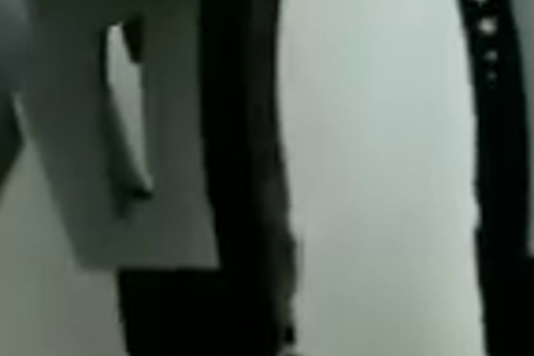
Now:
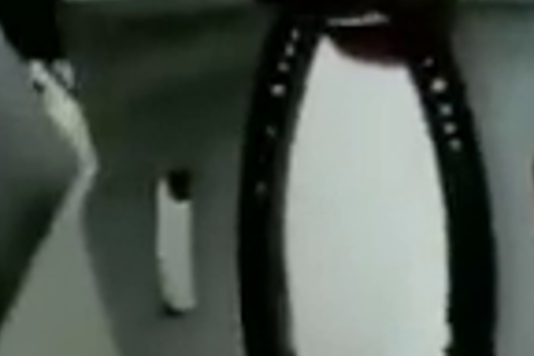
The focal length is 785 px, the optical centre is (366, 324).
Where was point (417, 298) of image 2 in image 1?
[446, 173]
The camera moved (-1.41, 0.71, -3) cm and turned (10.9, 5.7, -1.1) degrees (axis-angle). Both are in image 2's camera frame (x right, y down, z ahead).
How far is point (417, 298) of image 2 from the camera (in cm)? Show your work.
In image 1: (446, 173)
Lens distortion: small
Without the rotation = (446, 173) rotated by (-10.9, -5.7, 1.1) degrees = (368, 325)
Shift in x = 368 − 417 = -49 px
Pixels from centre = 368 − 366 = 2 px
Depth = (focal length × move right − pixels from centre × move ahead) ÷ shift = (785 × (-1.41) − 2 × (-3)) ÷ (-49) = (-1106.85 − (-6)) ÷ (-49) = -1100.85 ÷ (-49) = 22.5 cm
